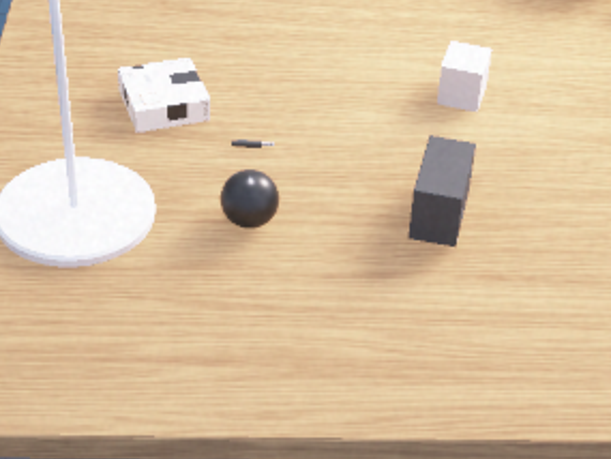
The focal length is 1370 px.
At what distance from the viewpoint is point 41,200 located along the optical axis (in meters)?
1.33

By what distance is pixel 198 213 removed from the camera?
1344 millimetres

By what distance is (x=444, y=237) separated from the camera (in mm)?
1313

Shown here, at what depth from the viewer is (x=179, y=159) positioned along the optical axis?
1.41 metres

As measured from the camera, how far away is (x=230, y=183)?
130.2 centimetres

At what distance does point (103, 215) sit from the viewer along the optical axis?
1316 millimetres

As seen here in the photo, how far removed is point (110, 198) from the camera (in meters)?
1.33

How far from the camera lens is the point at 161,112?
143.0 centimetres
